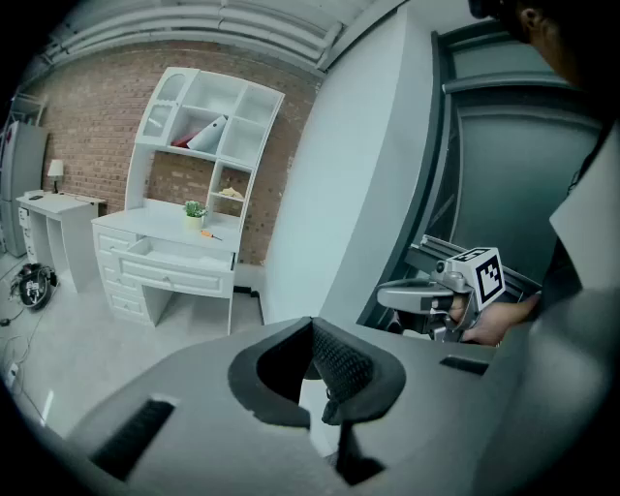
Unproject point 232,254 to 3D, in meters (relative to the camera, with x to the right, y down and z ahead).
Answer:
(-0.461, 0.047, 0.802)

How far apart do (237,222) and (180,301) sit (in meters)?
0.924

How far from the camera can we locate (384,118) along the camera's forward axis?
0.363 metres

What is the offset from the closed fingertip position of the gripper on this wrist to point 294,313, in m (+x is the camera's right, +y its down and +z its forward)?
(-0.084, 0.279, 0.574)

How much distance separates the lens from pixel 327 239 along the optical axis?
1.823 ft

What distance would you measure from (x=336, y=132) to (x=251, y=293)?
162.5cm

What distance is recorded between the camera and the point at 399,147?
397 mm

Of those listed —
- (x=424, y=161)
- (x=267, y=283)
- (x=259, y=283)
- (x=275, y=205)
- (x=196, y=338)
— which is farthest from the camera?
(x=259, y=283)

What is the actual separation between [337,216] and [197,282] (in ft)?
2.157

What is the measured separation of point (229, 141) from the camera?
0.918 metres

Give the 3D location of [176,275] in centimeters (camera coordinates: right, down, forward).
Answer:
(-57.4, 12.6, 49.5)

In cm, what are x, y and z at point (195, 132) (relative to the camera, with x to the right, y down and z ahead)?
(-93.1, -92.6, 81.8)

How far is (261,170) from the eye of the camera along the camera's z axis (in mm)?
1256

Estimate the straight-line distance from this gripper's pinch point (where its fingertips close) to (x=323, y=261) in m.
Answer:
0.451

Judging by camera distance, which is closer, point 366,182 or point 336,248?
point 366,182

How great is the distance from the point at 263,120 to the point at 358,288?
1.499 metres

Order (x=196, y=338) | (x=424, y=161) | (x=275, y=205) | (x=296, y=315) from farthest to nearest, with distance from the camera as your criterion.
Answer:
(x=275, y=205) → (x=196, y=338) → (x=296, y=315) → (x=424, y=161)

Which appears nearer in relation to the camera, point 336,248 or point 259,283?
point 336,248

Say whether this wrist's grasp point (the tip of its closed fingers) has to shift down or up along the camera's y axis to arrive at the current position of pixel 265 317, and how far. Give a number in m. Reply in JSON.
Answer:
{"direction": "down", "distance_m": 0.570}

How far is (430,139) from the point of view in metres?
0.436

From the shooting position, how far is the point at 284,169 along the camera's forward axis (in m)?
1.331

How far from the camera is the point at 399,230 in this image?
0.521 m

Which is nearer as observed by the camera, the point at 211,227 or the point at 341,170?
the point at 341,170

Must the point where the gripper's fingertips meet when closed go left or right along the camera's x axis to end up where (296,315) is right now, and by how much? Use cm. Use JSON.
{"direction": "left", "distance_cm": 7.2}

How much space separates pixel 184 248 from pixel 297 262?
26.80 inches

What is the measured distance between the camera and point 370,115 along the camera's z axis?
0.425 meters

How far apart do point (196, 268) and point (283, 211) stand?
0.882 m
